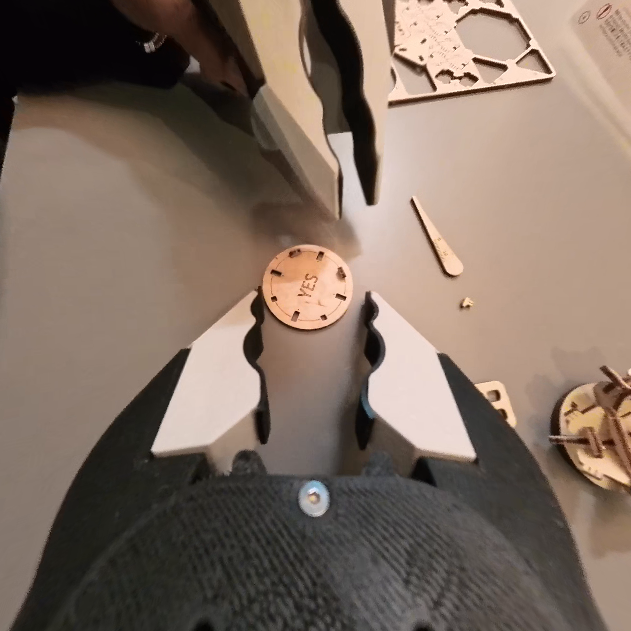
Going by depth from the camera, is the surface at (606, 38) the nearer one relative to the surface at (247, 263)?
no

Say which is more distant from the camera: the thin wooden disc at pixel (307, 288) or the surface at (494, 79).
Probably the surface at (494, 79).

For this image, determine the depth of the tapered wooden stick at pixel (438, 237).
About 16.8 cm.

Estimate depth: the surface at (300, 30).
Looks like 10.4 cm.

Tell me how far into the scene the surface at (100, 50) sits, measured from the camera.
About 18.4 cm from the camera.

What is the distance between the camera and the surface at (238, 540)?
It's 4.5 cm away.

